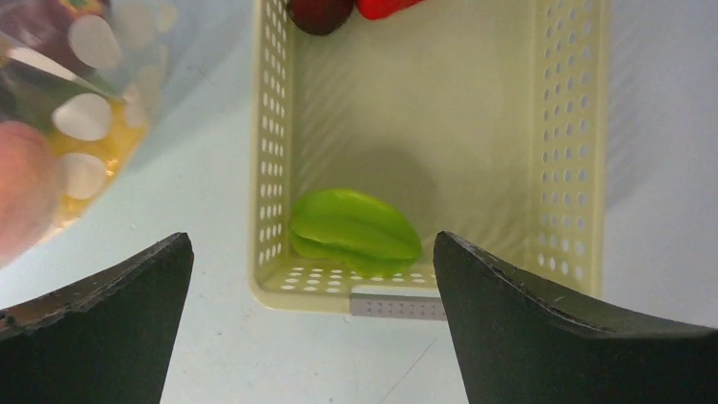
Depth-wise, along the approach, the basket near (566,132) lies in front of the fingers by 12.0 cm.
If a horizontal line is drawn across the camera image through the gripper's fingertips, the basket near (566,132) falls above it.
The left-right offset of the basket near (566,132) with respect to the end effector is 16.7 cm to the right.
